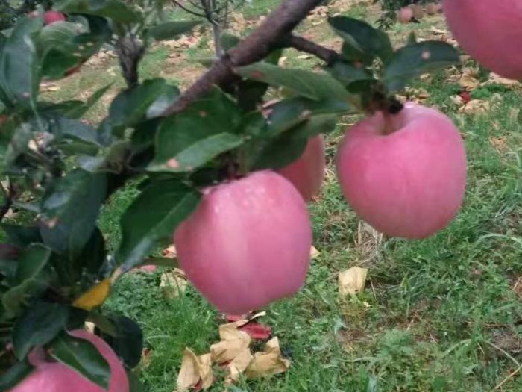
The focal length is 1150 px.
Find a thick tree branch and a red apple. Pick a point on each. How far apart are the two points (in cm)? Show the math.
Thick tree branch: pixel (275, 23), depth: about 72.7 cm
Red apple: pixel (246, 243), depth: about 72.9 cm
Difference across the image: about 14.0 cm
Depth difference = 72.9 - 72.7 = 0.2 cm
Straight-line distance = sqrt(difference across the image^2 + depth difference^2) = sqrt(14.0^2 + 0.2^2) = 14.0 cm
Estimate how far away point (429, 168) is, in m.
0.773
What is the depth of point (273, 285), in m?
0.764
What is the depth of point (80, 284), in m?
0.805
